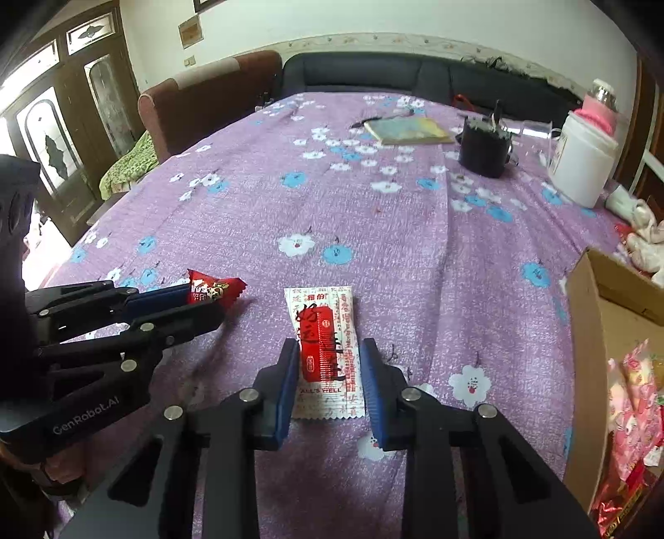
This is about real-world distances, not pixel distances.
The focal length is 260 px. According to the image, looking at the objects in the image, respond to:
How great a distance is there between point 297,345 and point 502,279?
0.138 m

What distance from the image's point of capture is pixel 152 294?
121mm

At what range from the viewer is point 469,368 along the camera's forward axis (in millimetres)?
114

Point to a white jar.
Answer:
(581, 166)

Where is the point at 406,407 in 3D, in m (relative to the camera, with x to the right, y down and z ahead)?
(0.025, 0.042, 0.073)

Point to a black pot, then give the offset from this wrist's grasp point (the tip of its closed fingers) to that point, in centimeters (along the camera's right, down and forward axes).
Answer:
(484, 149), offset (16.2, -17.3, 7.9)

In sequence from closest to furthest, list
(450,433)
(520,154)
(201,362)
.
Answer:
(450,433) → (201,362) → (520,154)

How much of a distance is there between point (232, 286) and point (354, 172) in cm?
16.8

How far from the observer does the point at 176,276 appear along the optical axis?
0.571 ft

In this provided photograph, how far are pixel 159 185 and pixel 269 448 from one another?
13.55 inches

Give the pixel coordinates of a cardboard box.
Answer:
(589, 332)

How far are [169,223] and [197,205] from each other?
1.37 inches

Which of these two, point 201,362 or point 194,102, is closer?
point 201,362

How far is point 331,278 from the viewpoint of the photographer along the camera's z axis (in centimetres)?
16.0

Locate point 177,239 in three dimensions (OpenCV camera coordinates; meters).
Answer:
(-0.139, -0.036, 0.201)

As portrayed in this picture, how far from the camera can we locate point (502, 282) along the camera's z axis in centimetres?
14.3

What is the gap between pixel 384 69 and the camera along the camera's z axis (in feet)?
3.111

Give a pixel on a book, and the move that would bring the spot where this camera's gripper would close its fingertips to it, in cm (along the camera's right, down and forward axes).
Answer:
(411, 131), offset (11.1, -23.9, 16.6)

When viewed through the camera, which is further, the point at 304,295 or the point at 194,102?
the point at 194,102

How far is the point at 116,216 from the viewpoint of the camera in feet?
0.802

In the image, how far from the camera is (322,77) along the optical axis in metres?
1.099
